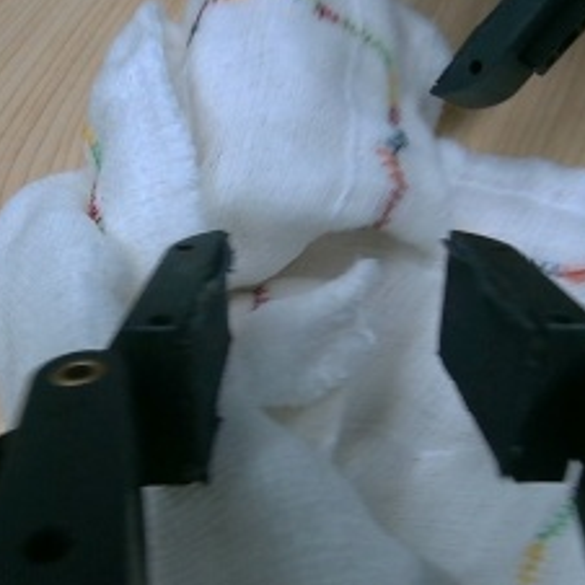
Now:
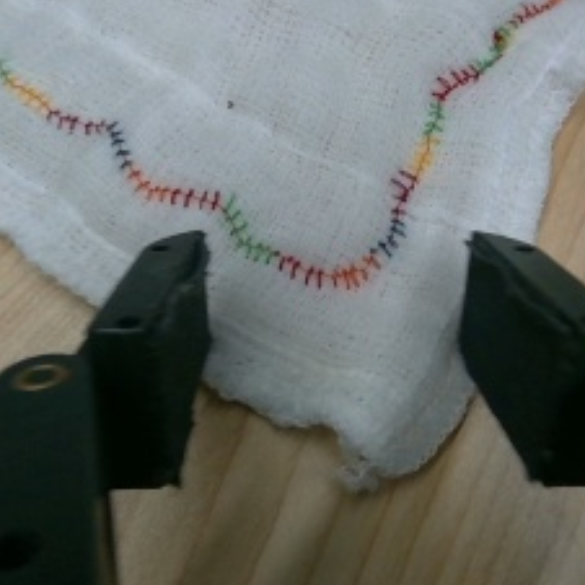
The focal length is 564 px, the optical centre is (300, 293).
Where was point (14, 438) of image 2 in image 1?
on the gripper
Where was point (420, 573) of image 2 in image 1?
out of view
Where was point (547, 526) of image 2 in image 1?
out of view
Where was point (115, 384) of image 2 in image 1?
on the gripper
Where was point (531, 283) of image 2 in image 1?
on the gripper
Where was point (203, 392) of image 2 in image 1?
on the gripper
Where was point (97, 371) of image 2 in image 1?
on the gripper
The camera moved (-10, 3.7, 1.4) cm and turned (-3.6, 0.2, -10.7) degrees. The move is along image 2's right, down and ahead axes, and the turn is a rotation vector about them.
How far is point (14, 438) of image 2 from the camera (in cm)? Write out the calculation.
Match in image 1: it moves with the camera, so can't triangulate
Depth by eye ≈ 6.0 cm
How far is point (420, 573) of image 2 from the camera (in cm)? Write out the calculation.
Match in image 1: out of view, so can't triangulate
Depth by eye ≈ 9.6 cm
